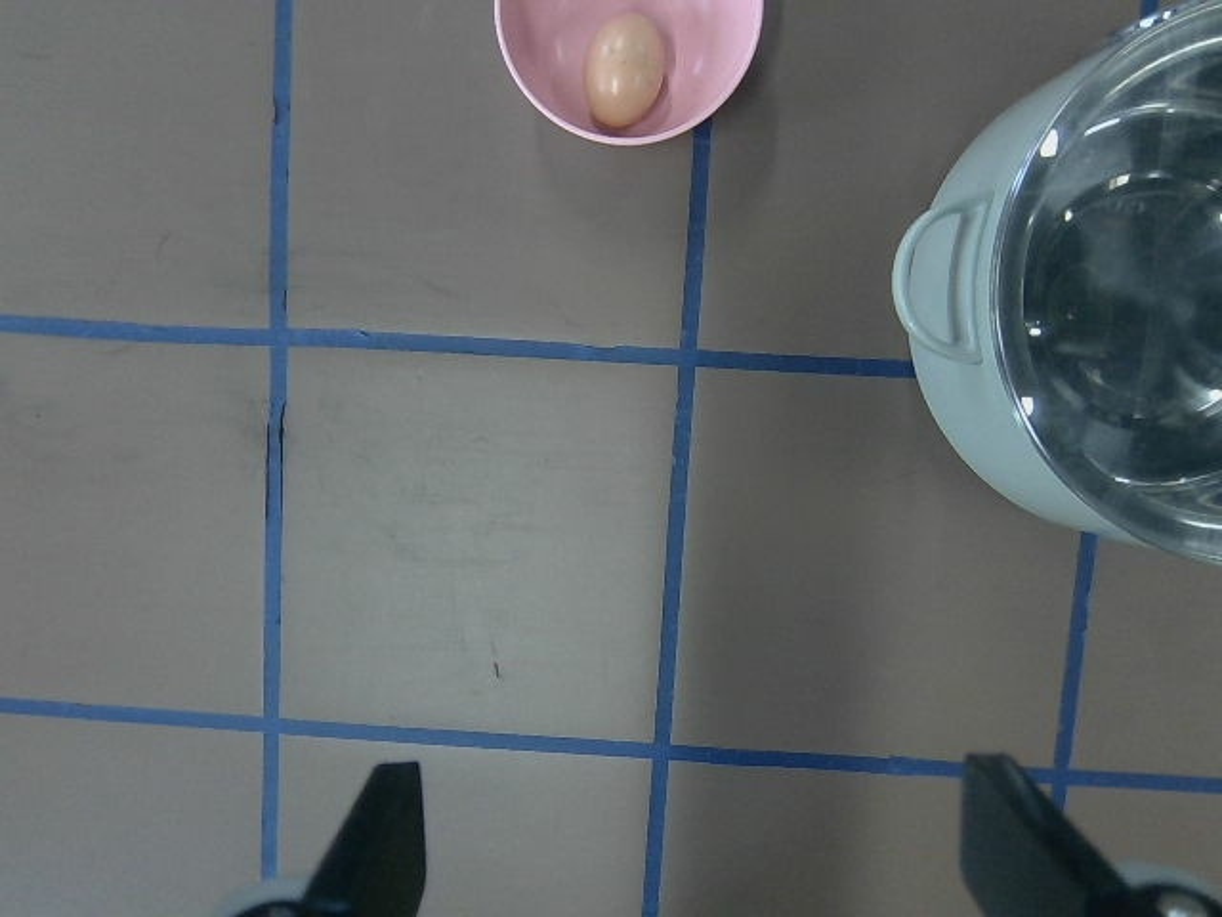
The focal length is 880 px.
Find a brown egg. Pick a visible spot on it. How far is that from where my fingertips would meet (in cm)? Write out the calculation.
Where the fingertips would meet: pixel (684, 778), depth ≈ 16.0 cm
Brown egg: pixel (625, 58), depth ≈ 46.6 cm
Ahead = object depth − fingertip depth = 46.6 − 16.0 = 30.6 cm
Right of the fingertips ≈ -0.9 cm
Down from the fingertips ≈ -26.9 cm
Distance = √(ahead² + right² + down²) = √(30.6² + (-0.9)² + (-26.9)²) = 40.8 cm
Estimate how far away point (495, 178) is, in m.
0.51
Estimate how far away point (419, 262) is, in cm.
51.2
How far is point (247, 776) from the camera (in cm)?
54.7
